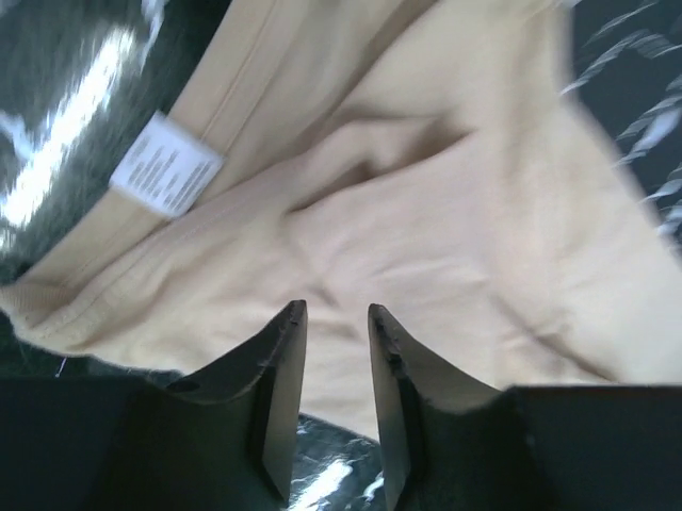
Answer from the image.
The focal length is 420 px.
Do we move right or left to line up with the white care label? left
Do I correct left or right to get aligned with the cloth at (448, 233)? right
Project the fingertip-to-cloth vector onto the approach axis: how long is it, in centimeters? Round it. roughly 6 cm
